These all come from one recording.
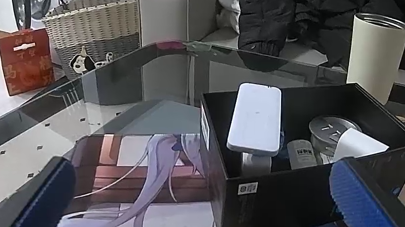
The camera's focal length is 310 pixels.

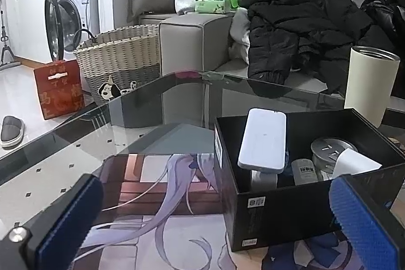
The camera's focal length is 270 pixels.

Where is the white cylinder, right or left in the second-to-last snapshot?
right
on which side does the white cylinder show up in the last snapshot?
right
